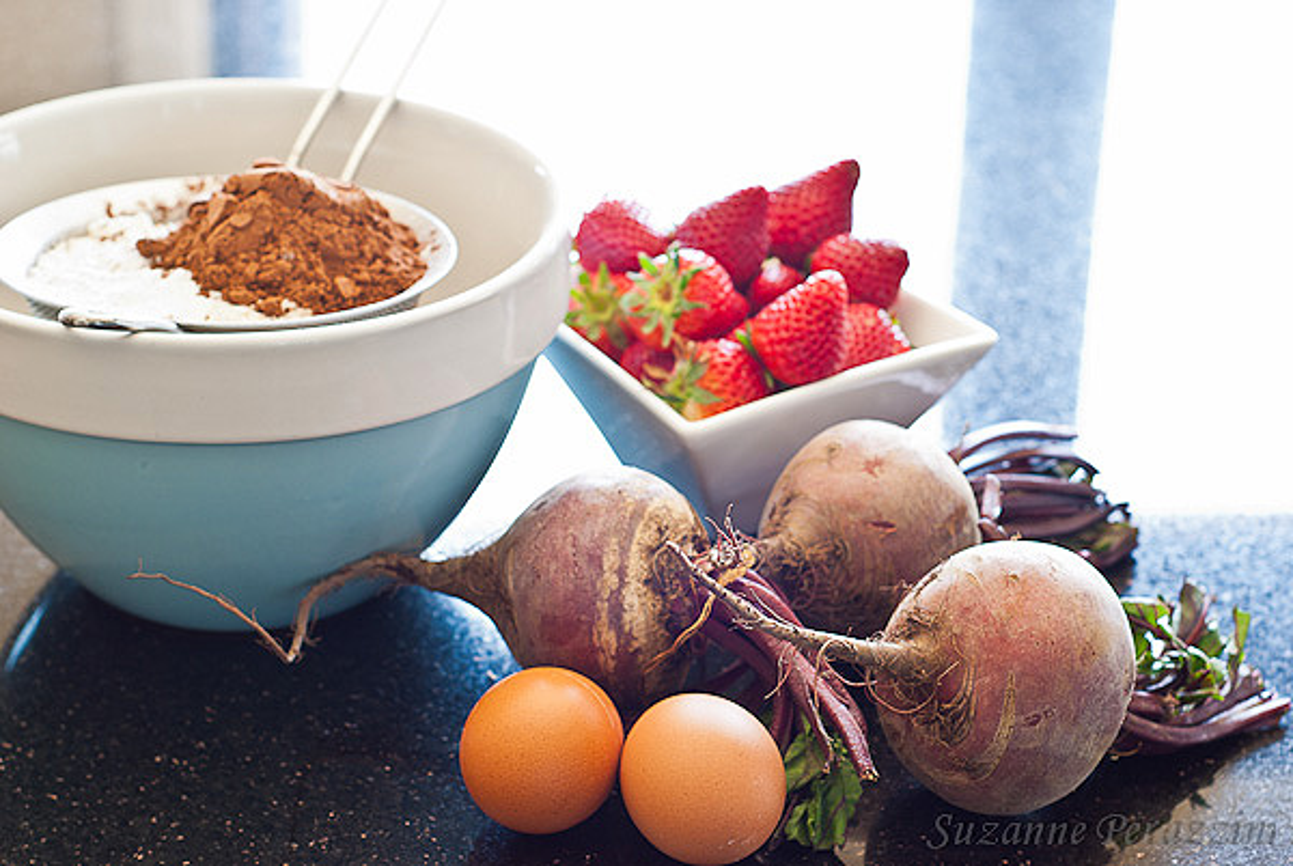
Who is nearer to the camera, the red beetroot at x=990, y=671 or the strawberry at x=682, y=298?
the red beetroot
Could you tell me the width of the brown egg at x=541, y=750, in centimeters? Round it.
around 4 cm
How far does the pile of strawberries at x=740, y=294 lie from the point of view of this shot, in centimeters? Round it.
around 76 cm
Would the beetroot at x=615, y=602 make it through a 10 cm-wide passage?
yep
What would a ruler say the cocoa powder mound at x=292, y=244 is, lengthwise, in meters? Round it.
around 0.09 m
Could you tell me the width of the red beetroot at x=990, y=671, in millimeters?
around 75 mm
